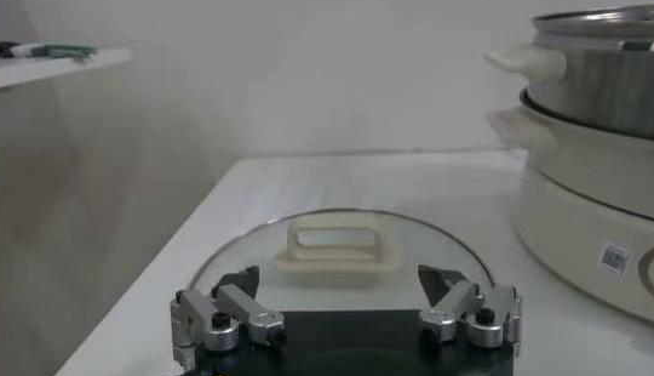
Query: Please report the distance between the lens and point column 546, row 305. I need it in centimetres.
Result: 33.6 cm
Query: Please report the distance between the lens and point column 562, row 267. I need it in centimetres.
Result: 34.6 cm
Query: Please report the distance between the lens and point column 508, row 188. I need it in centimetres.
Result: 53.9 cm
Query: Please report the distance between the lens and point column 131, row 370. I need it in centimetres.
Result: 30.2 cm
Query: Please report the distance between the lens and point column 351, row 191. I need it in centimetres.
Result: 56.4 cm
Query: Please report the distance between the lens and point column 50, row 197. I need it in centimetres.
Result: 78.4 cm
